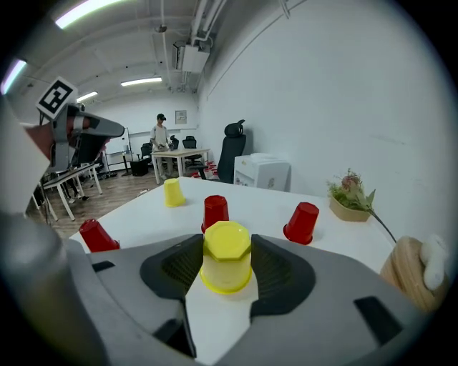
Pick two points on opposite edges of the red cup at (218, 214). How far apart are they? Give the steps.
Real size ≈ 4.9 cm
Edge pixels: (204, 214), (227, 214)
Size in the image = 227 - 204 = 23 px
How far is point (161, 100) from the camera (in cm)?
329.4
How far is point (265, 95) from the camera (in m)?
0.77
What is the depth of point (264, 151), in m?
0.92
